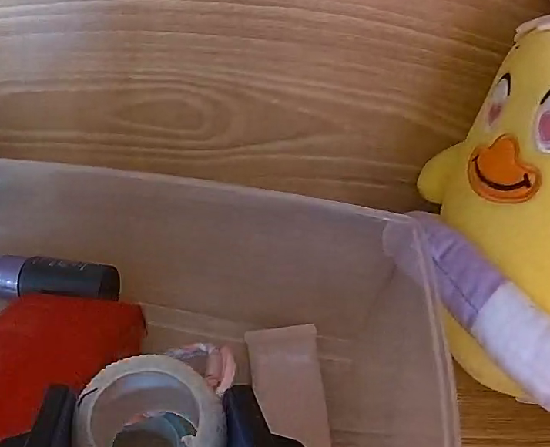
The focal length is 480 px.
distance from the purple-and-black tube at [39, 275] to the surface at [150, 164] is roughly 5 inches
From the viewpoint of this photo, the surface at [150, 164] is 12 inches away.
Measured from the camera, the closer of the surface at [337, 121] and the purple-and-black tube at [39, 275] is the purple-and-black tube at [39, 275].
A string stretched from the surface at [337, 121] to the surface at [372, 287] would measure 5 inches.
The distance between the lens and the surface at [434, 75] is 10 inches.
